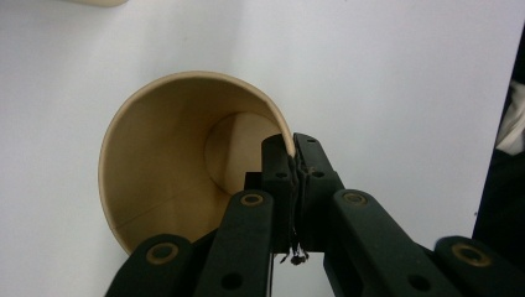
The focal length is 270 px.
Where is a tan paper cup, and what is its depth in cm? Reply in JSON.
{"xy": [192, 125], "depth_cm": 15.1}
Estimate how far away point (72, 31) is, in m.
0.185
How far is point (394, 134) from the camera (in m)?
0.174
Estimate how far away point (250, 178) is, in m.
0.096
